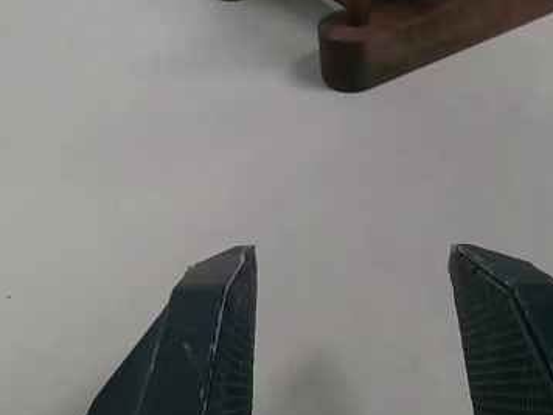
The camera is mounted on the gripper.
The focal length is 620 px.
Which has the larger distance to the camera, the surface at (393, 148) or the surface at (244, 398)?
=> surface at (393, 148)
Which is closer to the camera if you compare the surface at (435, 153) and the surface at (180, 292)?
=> surface at (180, 292)
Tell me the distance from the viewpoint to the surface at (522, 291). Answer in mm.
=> 77
